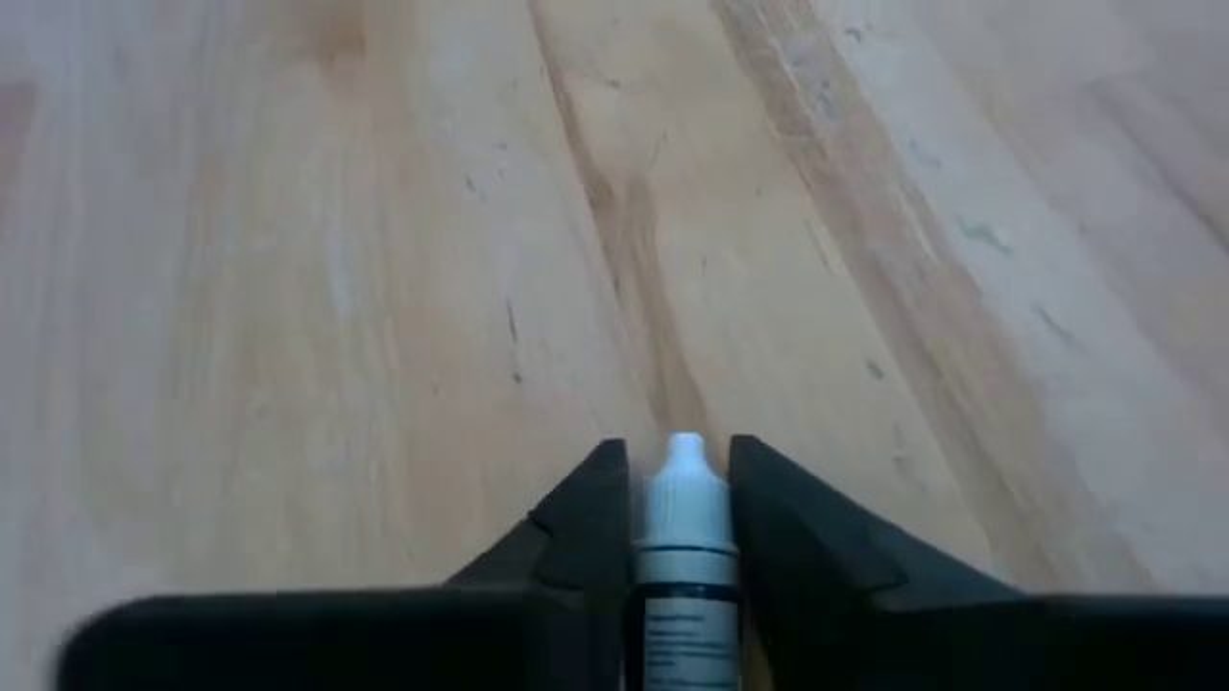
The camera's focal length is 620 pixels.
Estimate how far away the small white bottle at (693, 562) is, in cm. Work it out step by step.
Actual size ≈ 1.3 cm
Endpoints: (638, 562), (736, 562)
Apparent size = 736 - 638 = 98 px
Distance = focal length · actual size / apparent size = 620 · 1.3 / 98 = 8.2 cm
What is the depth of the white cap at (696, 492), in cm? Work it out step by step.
Actual size ≈ 1.1 cm
Endpoints: (648, 490), (729, 494)
Apparent size = √((729 - 648)² + (494 - 490)²) = 81 px
Distance = focal length · actual size / apparent size = 620 · 1.1 / 81 = 8.4 cm
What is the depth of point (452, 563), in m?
0.09
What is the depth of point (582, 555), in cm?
6.6
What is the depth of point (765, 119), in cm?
11.5
